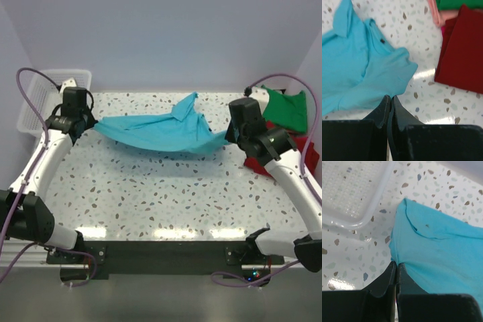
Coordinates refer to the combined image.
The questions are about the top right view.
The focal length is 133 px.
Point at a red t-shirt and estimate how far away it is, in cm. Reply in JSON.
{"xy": [469, 53], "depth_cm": 36.1}
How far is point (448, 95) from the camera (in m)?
0.41
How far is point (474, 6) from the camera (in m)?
0.36
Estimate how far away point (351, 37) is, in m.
0.46
